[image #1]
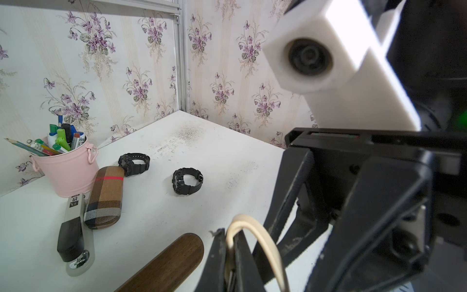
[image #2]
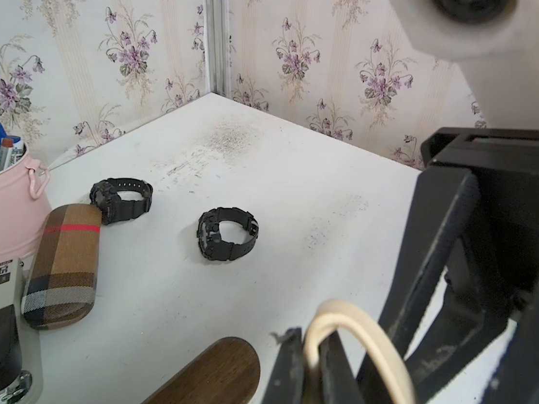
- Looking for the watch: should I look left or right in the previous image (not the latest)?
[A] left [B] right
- A
